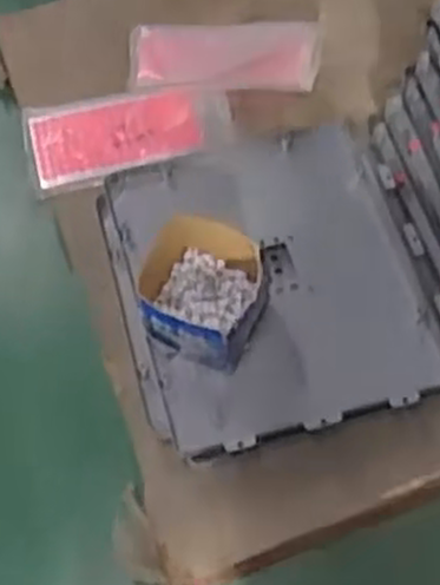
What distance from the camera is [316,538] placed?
1241mm

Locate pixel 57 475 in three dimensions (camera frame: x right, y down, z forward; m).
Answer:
(-0.239, 0.267, 1.386)

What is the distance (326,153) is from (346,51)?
0.249 meters

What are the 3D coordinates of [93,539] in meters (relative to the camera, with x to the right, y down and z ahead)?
(-0.179, 0.347, 1.351)

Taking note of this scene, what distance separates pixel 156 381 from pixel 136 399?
0.065 m

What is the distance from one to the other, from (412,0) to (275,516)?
2.818ft

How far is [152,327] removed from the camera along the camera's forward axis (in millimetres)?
1223

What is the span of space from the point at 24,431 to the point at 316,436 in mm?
453

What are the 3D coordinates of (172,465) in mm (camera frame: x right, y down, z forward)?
(-64, 227, 1265)

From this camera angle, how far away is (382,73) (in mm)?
1518

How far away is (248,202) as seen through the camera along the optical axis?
1.364 metres

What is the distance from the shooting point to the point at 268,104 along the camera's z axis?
149.7 cm

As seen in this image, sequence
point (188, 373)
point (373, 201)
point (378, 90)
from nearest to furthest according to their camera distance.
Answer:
1. point (188, 373)
2. point (373, 201)
3. point (378, 90)

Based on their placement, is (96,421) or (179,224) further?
(96,421)

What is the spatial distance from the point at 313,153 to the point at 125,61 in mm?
400

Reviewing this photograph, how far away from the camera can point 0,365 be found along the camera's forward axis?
143.3 cm

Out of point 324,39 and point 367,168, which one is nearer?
point 367,168

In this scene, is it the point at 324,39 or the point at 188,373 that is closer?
the point at 188,373

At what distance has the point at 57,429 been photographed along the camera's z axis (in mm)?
1402

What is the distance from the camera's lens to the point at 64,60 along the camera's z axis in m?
1.569

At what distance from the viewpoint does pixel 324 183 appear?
137.0 cm

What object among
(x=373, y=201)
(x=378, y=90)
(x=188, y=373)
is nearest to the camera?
(x=188, y=373)

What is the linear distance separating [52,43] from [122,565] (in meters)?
0.852
